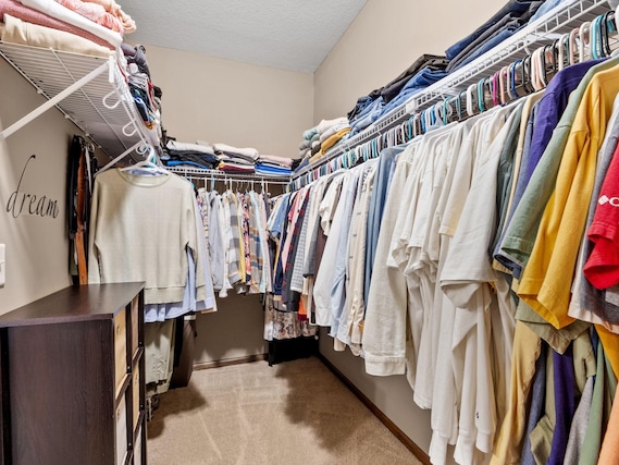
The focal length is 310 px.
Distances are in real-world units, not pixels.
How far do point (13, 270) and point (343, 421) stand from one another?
6.07ft

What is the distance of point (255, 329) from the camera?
2984 mm

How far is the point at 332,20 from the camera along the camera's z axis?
95.1 inches

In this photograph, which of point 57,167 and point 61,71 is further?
point 57,167

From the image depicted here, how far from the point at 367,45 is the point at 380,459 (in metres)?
2.61

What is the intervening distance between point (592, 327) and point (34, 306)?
1.51 metres

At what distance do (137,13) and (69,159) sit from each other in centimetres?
156

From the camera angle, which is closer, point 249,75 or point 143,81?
point 143,81

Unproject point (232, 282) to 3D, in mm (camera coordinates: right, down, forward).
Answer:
(-576, 373, 2347)

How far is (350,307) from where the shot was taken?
1.21 meters

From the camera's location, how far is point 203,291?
1.89 m

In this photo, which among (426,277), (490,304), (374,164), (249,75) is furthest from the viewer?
(249,75)

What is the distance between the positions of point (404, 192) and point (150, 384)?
68.0 inches

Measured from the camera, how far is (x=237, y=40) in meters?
2.65

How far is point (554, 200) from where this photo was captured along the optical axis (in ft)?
1.93

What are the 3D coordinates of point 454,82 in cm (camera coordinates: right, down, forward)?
(51, -53, 111)

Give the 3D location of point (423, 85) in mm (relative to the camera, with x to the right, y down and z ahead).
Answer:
(495, -636, 1349)

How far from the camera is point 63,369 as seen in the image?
880 mm

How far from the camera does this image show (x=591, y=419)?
564 millimetres

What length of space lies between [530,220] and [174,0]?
2.64 metres

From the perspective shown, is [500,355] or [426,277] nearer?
[500,355]

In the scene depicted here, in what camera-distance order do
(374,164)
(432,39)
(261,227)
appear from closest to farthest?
1. (374,164)
2. (432,39)
3. (261,227)

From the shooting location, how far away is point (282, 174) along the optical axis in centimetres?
284
